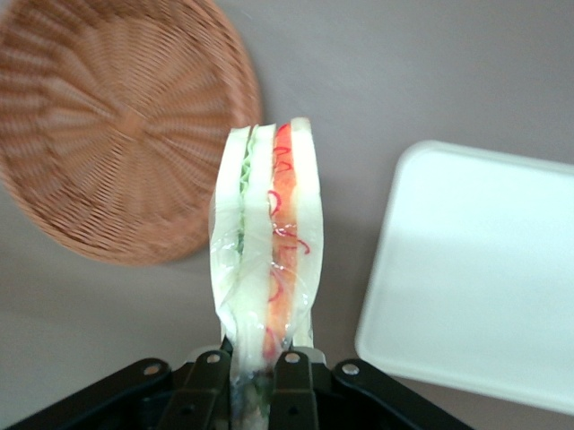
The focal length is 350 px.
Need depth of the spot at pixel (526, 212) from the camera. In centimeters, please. 35.9cm
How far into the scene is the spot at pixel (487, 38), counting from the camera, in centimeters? 33.2cm
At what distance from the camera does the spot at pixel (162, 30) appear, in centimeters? 35.2cm
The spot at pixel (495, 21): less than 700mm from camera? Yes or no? yes
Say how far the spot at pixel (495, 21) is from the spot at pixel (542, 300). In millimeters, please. 291mm
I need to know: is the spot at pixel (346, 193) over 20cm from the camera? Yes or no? yes
